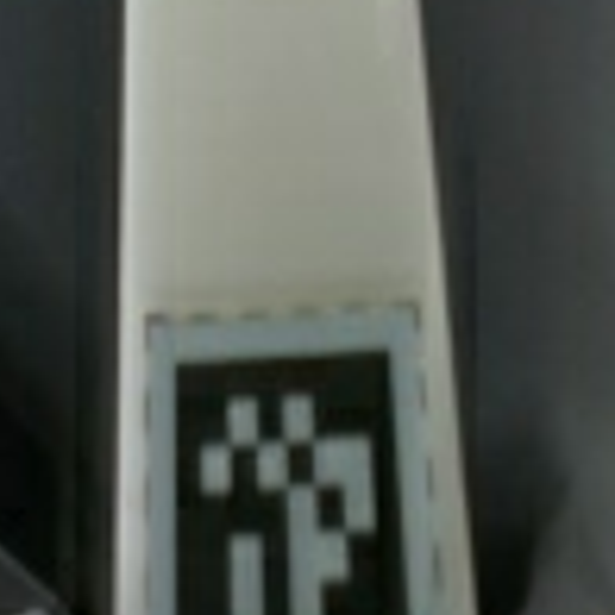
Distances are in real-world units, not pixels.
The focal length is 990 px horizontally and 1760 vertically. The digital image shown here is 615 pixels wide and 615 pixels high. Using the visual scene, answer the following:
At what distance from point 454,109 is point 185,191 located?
22.9cm

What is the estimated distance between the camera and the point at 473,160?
0.317 meters

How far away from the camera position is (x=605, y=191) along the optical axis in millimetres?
333

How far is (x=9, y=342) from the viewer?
1.144 ft

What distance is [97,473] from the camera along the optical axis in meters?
0.407

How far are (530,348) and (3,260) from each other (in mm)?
195

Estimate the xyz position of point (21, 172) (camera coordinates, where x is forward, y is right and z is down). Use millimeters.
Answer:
(299, -88, -23)

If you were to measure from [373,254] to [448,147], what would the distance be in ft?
0.773

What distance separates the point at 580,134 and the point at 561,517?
0.179m

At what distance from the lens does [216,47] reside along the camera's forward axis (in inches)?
3.37

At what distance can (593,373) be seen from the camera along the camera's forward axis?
39.9 centimetres

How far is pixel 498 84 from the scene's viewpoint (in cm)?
29.8

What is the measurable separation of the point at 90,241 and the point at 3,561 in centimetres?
9.2

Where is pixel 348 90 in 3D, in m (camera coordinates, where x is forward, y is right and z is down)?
(0.085, 0.003, -0.010)

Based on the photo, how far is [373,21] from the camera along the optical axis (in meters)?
0.087

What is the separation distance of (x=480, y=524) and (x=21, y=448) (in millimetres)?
211

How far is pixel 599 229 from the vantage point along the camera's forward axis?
1.132 feet

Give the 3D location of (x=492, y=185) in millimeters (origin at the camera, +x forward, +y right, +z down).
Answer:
(325, 60, -22)
